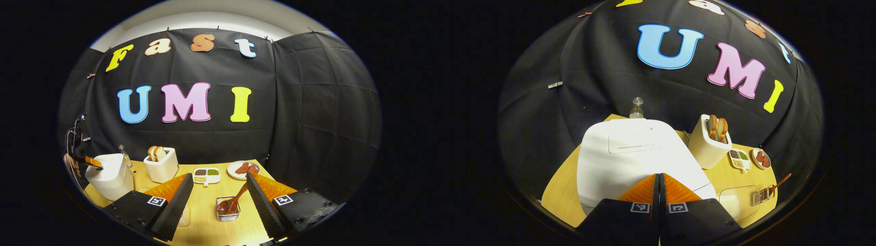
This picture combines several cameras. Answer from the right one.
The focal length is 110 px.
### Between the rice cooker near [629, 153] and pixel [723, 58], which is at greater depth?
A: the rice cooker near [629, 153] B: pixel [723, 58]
B

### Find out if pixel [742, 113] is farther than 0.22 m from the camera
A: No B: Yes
B

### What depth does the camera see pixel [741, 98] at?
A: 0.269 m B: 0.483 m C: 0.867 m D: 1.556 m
B

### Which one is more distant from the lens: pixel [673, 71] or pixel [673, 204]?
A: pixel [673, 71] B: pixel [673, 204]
A

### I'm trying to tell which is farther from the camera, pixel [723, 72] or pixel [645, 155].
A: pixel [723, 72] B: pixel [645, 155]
A

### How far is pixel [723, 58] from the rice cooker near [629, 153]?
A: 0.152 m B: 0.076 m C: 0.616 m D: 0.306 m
C

